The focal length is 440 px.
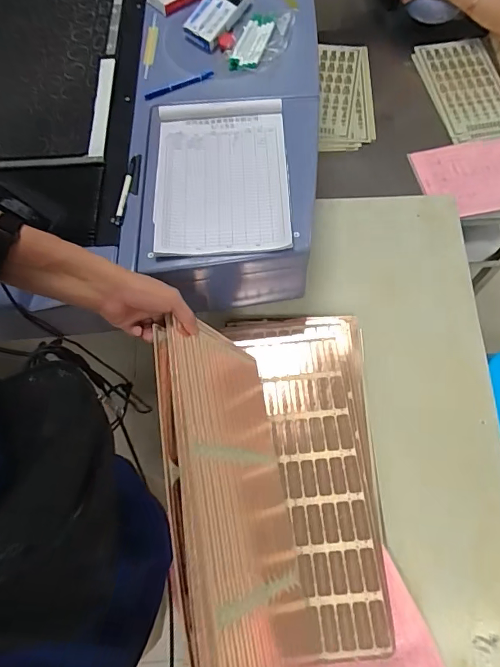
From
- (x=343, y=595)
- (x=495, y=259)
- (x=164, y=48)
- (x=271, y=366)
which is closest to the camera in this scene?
(x=343, y=595)

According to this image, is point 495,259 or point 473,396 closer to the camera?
point 473,396

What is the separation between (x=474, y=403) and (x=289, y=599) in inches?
18.47

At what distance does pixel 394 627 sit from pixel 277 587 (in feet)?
0.73

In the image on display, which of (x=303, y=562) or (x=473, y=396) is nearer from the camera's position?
(x=303, y=562)

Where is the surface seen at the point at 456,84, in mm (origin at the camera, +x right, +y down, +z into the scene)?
(570, -685, 1218)

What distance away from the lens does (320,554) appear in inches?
26.78

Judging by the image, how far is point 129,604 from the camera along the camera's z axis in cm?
46.3

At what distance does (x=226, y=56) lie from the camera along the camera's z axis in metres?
0.88

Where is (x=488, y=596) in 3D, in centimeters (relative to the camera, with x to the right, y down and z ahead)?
(36.9, 40.6, 68.3)

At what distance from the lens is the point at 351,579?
66.3cm

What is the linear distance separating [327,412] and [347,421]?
38 mm

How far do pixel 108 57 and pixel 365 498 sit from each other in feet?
3.07

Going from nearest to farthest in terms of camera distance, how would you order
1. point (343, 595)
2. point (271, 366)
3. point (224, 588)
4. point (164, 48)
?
point (224, 588), point (343, 595), point (271, 366), point (164, 48)

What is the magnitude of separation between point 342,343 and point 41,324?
0.53m

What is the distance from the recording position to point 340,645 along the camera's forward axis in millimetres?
632

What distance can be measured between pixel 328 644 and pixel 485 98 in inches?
52.21

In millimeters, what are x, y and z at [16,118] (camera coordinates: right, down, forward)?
(-439, -403, 828)

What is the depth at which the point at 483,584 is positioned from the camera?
2.274 feet

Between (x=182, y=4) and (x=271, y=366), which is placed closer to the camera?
(x=271, y=366)

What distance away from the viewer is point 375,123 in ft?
3.83

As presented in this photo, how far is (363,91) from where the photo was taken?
1.21 m

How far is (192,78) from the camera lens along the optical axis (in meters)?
0.84
